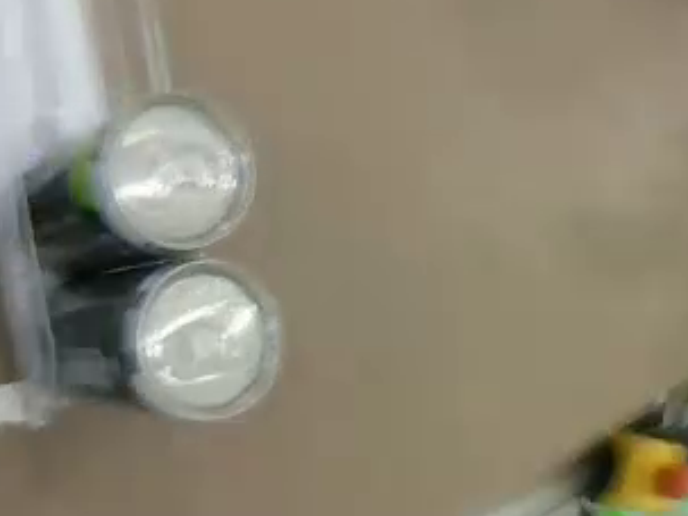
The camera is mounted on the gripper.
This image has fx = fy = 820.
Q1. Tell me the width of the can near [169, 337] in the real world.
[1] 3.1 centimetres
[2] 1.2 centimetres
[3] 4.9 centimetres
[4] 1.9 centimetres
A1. 3

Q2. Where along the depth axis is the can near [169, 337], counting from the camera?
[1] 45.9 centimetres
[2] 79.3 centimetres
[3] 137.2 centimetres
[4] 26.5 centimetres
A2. 4

